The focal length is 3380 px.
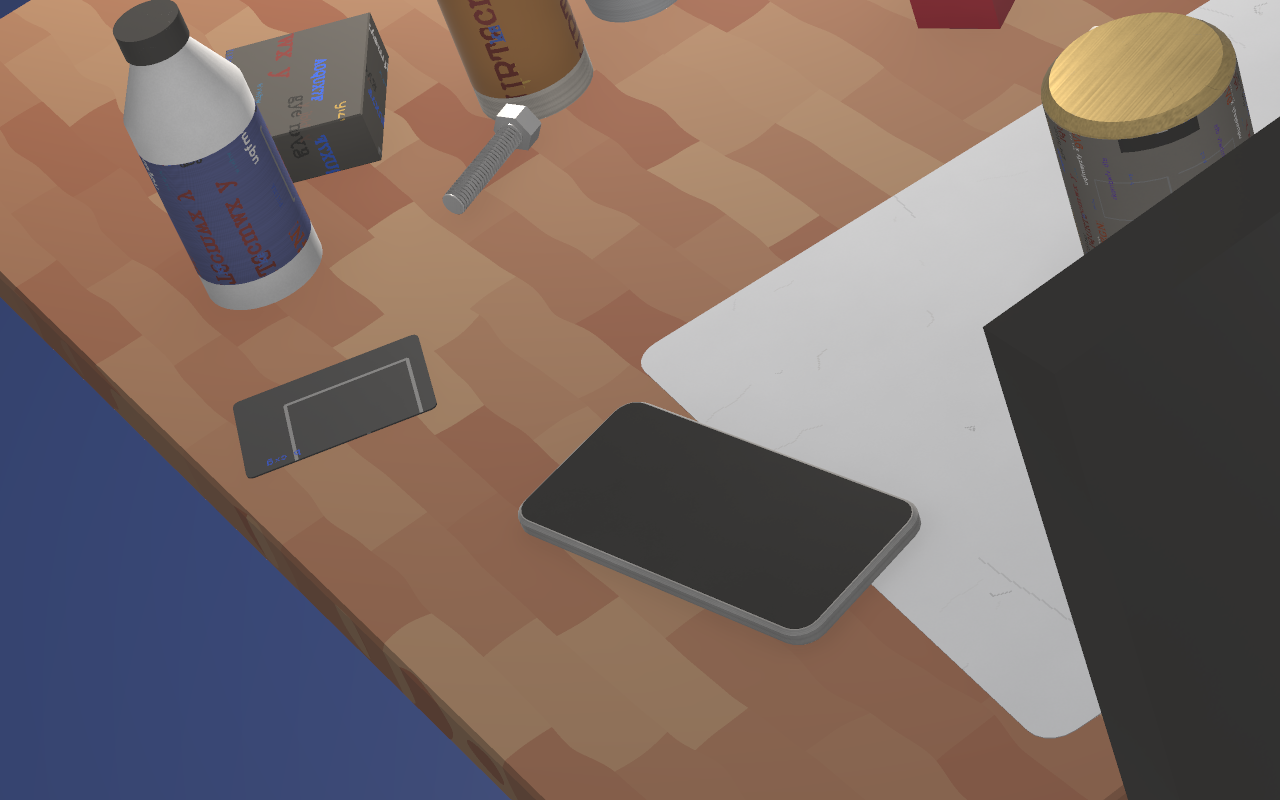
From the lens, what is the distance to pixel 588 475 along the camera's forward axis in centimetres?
134.7

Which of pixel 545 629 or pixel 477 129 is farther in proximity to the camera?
pixel 477 129

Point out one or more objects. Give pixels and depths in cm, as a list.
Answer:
- bottle (213, 162): 146.4 cm
- bolt (494, 154): 152.5 cm

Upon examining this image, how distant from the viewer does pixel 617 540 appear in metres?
1.313

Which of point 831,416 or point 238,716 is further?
point 238,716

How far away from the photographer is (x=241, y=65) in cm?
161.7

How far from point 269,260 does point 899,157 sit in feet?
0.928

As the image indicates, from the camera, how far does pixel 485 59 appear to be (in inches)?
60.61

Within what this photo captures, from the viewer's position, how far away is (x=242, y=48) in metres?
1.628

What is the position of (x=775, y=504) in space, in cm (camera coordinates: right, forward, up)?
(5.2, 130.1, -4.0)

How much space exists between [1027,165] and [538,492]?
10.09 inches

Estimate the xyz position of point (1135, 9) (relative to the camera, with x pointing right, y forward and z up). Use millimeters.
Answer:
(217, 1485, 171)

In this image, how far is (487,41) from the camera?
60.28 inches

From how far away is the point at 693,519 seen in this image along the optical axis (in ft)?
4.294

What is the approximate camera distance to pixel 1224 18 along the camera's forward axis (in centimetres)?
146.0

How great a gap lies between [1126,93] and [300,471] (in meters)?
0.388

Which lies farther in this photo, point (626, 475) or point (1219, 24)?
point (1219, 24)

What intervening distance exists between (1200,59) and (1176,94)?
2.1 centimetres
